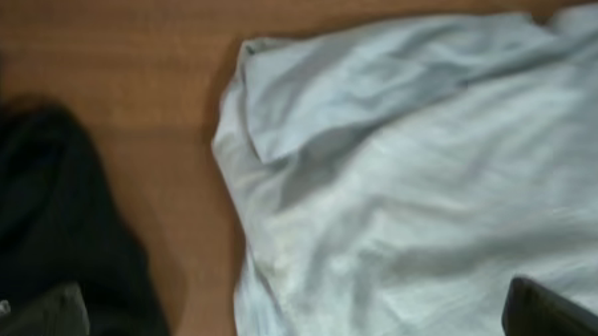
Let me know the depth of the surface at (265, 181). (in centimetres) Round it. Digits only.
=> 32
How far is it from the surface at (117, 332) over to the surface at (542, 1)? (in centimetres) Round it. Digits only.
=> 38
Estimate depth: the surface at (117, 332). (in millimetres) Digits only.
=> 287
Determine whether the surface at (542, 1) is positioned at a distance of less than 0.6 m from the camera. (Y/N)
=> Y
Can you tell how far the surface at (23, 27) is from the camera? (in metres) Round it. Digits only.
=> 0.32
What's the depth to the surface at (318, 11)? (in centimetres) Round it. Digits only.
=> 32
